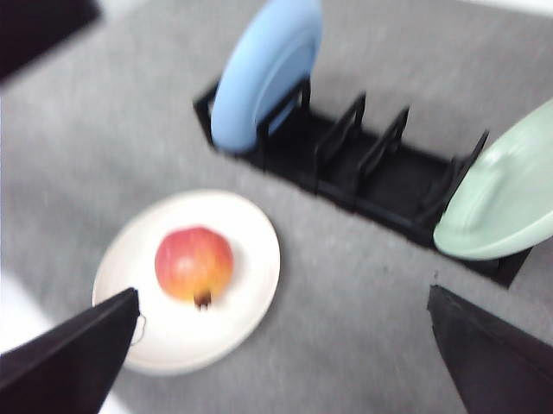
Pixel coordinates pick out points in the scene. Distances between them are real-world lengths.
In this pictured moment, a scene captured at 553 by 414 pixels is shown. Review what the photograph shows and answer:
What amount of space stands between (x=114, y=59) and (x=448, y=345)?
2.626 ft

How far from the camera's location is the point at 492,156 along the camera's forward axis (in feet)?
1.395

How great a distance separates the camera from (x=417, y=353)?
354mm

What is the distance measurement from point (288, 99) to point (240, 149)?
87 mm

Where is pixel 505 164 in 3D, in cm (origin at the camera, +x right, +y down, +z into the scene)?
(23.6, -4.4, 41.7)

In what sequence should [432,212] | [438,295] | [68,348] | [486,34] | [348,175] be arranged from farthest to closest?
1. [486,34]
2. [348,175]
3. [432,212]
4. [438,295]
5. [68,348]

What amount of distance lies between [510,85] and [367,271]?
0.351m

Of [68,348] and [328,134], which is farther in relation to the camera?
[328,134]

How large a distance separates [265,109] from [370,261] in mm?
207

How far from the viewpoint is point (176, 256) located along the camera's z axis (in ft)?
1.226

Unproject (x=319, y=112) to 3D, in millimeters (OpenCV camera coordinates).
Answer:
(49, -131, 546)

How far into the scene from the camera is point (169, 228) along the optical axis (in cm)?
47.0

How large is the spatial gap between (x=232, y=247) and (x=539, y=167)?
329 mm

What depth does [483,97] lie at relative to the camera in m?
0.536

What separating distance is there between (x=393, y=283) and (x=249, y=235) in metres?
0.166

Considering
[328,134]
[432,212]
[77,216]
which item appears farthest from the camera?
[77,216]

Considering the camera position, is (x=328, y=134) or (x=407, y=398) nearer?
(x=407, y=398)

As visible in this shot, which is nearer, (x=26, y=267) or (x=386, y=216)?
(x=386, y=216)

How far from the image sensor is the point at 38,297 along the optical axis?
0.450 m

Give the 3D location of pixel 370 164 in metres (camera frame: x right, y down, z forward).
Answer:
(0.099, -0.048, 0.447)

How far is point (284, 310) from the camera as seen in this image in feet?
1.303

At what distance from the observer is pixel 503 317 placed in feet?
1.186

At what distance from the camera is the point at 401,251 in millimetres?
416
